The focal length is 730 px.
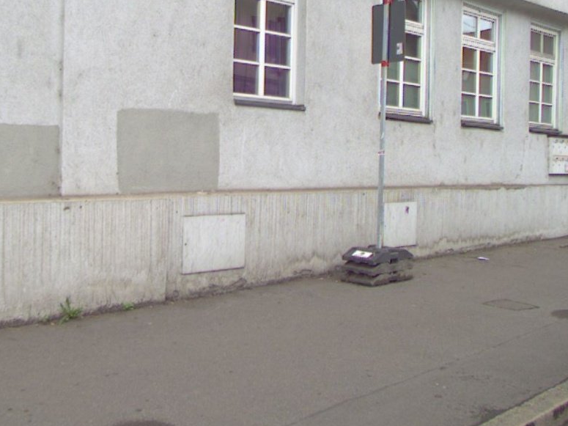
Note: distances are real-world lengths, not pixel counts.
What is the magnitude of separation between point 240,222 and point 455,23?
16.0 feet

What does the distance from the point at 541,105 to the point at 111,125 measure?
8548 mm

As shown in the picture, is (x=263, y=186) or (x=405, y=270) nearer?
(x=263, y=186)

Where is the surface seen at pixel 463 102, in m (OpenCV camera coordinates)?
(2.45, -1.50, 10.55)

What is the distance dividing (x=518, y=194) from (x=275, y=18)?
5.31m

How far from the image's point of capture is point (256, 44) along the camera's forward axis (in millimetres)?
7877

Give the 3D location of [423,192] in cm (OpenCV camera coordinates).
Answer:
(175, -27, 972)

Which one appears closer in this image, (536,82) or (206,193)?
(206,193)

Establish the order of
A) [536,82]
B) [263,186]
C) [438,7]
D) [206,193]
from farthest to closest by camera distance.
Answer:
[536,82], [438,7], [263,186], [206,193]

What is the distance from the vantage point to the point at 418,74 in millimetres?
9954

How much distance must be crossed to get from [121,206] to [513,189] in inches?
284

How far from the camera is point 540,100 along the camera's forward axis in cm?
1258

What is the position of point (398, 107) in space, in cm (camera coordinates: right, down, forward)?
(143, -131, 954)

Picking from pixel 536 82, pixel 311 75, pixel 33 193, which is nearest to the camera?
pixel 33 193

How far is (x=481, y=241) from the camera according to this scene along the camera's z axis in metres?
10.8

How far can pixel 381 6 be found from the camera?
8.09 m

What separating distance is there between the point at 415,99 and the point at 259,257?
365 centimetres

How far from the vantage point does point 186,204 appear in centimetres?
671

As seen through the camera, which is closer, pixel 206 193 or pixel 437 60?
pixel 206 193

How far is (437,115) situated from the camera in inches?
398

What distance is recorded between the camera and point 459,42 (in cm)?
1042

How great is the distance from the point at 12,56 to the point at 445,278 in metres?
5.13

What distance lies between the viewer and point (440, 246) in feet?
33.1
